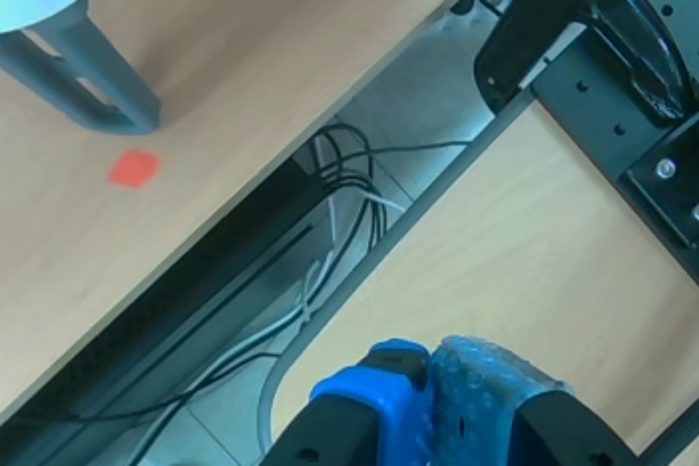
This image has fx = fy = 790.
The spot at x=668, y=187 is 0.02 meters above the table.
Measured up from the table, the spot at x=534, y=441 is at 0.34 meters.
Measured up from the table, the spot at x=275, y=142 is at 0.00 meters.
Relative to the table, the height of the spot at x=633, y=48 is 0.03 meters.
